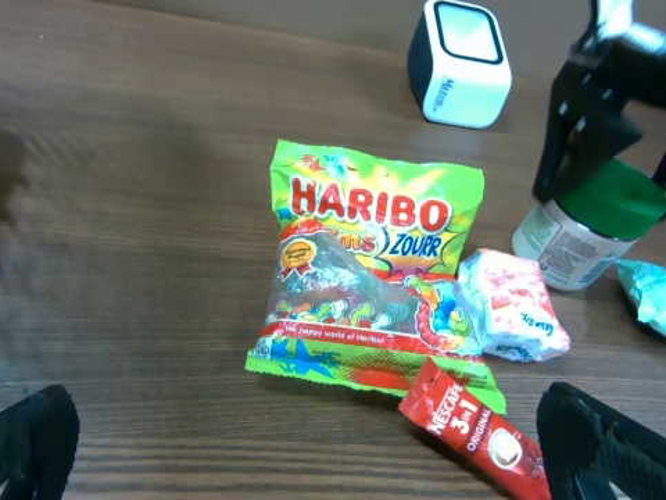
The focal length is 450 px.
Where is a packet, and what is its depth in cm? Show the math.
Pixel: (397, 207)
Endpoints: (273, 201), (468, 229)
Apparent span = sqrt((468 - 273)**2 + (229 - 201)**2) = 197 px
Physical span ~ 13.1 cm
Depth = focal length * physical span / apparent span = 450 * 13.1 / 197 = 29.9 cm
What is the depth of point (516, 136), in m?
0.50
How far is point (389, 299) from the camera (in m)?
0.25
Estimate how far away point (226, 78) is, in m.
0.46
